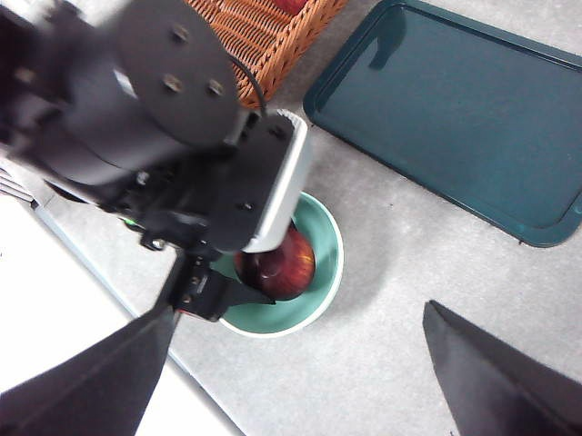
If the camera had to dodge the dark green tray at (455, 119), which way should it dodge, right or left? left
Would panning the wrist camera slightly right bring the dark green tray at (455, 119) nearer the image centre? yes
